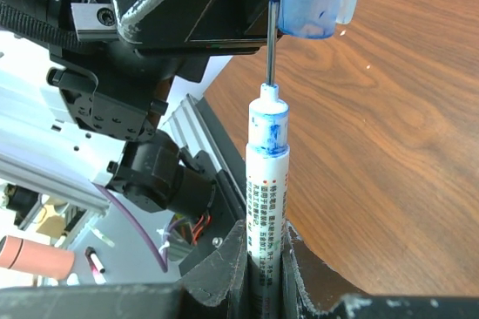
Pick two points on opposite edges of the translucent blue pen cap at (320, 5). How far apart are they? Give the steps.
Real size ≈ 1.5 cm
Edge pixels: (280, 5), (354, 5)
Size in the image = 354 − 280 = 74 px
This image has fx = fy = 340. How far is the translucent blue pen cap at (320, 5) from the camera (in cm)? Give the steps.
Distance = focal length × real size / size in the image = 340 × 1.5 / 74 = 6.9 cm
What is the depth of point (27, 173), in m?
0.637
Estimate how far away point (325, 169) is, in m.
0.380
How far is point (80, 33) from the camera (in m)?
0.113
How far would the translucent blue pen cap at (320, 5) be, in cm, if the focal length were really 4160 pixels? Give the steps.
Distance = focal length × real size / size in the image = 4160 × 1.5 / 74 = 84.3 cm
